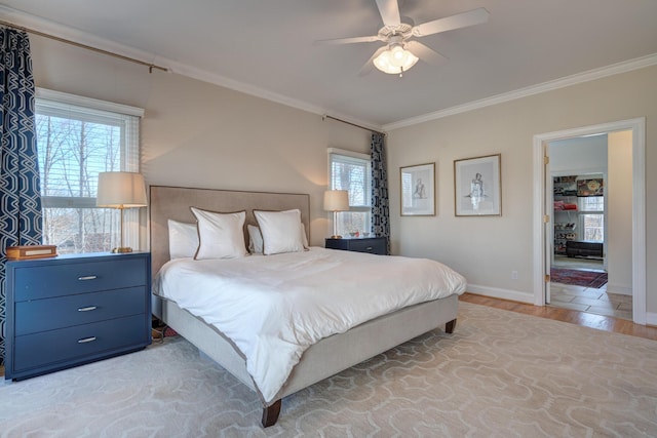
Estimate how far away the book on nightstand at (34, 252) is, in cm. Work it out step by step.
Edge pixels: (5, 253), (57, 251)
Real size ≈ 37.1 cm
Apparent size = √((57 - 5)² + (253 - 251)²) = 52 px
Focal length ≈ 320 px
Depth = focal length × real size / apparent size = 320 × 37.1 / 52 = 228.3 cm
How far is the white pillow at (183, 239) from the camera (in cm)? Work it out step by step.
Edge pixels: (174, 220), (174, 259)
Real size ≈ 39.4 cm
Apparent size = 259 - 220 = 39 px
Depth = focal length × real size / apparent size = 320 × 39.4 / 39 = 323.3 cm
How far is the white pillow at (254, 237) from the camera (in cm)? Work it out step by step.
Edge pixels: (254, 225), (256, 254)
Real size ≈ 33.7 cm
Apparent size = √((256 - 254)² + (254 - 225)²) = 29 px
Depth = focal length × real size / apparent size = 320 × 33.7 / 29 = 371.9 cm
